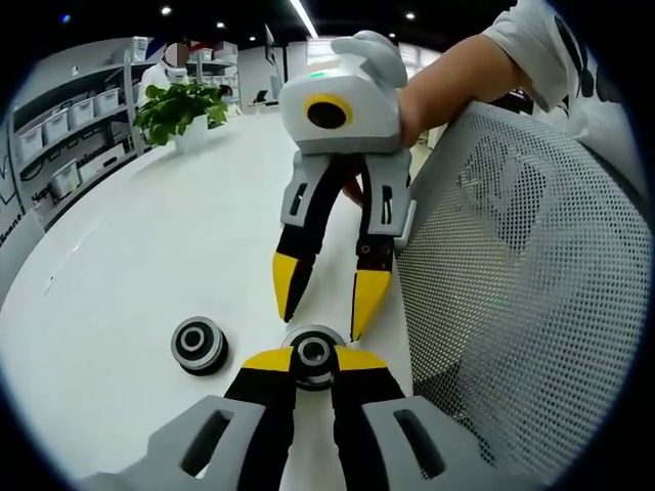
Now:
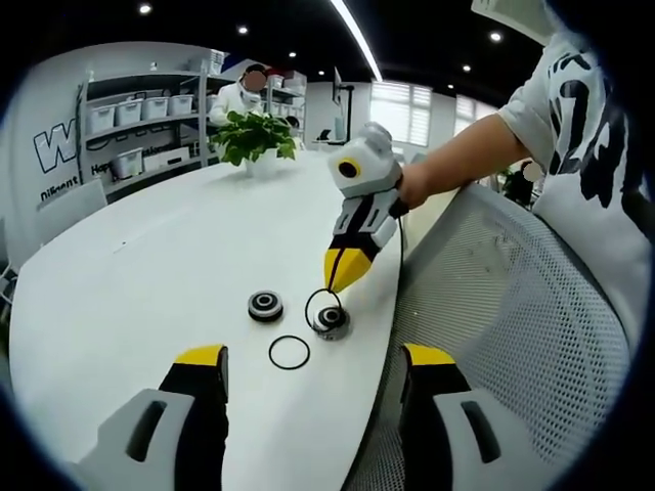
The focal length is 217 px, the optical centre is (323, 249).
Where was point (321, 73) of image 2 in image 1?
[253, 38]
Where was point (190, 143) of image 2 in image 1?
[124, 139]
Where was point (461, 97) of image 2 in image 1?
[403, 45]
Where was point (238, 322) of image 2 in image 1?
[172, 379]
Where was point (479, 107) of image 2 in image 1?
[423, 54]
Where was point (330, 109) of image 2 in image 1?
[264, 72]
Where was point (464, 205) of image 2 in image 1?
[470, 132]
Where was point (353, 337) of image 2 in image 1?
hidden
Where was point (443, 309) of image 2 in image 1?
[479, 288]
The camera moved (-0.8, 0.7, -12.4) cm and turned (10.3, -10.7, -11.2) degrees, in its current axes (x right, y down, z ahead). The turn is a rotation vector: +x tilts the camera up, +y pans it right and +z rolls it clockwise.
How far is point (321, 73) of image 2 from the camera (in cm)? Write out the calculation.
In image 1: (253, 38)
Lens distortion: too large to triangulate
Depth by eye: about 404.2 cm
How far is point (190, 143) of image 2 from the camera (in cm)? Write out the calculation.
In image 1: (124, 139)
Lens distortion: too large to triangulate
Depth by eye: about 219.3 cm
